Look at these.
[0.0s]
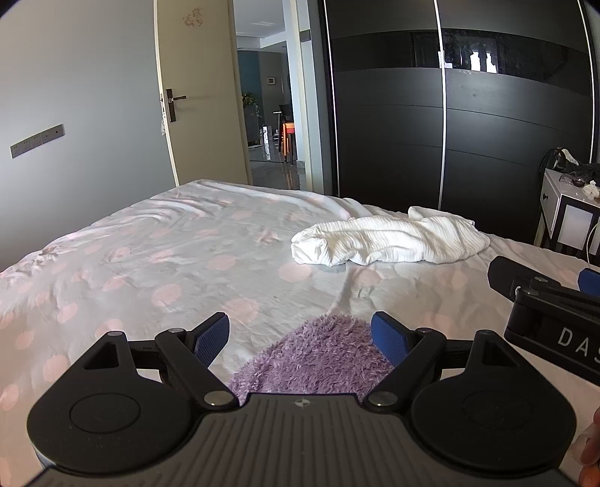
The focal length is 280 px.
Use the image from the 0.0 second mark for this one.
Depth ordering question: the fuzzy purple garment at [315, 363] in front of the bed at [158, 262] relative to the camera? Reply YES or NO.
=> YES.
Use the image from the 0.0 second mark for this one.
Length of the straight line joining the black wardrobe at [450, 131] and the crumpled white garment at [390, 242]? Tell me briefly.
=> Around 1179 millimetres.
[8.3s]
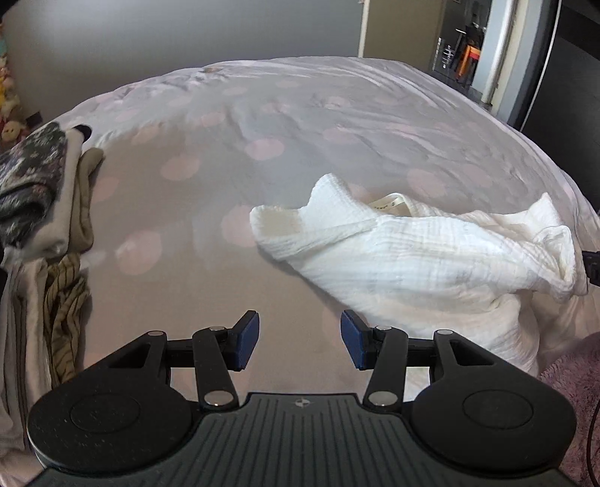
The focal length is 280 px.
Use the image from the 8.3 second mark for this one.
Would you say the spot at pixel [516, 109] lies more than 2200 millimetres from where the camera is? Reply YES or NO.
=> NO.
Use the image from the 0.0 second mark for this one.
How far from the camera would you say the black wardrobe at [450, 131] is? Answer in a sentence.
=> The camera is 1315 millimetres from the black wardrobe at [450, 131].
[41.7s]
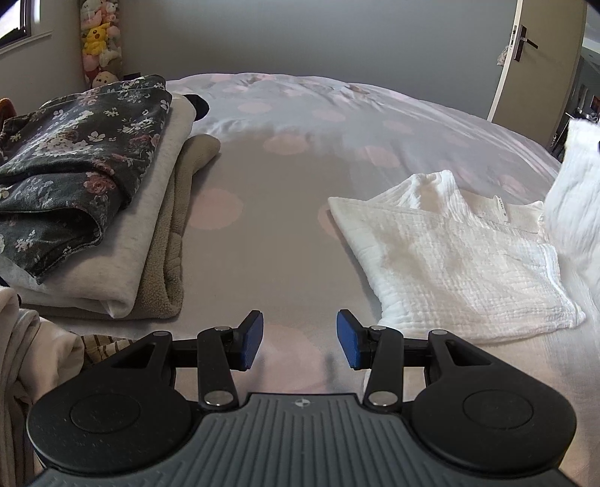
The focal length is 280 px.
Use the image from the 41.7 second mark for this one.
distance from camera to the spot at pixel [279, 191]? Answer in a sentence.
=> I'd say 325 millimetres.
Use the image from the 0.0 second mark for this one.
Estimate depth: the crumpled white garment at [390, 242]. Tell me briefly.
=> Roughly 583 millimetres.
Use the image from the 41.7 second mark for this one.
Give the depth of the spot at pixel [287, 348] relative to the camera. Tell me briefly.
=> Estimated at 198 millimetres.
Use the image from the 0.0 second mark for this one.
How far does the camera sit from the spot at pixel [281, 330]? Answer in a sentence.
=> That's 433 millimetres.
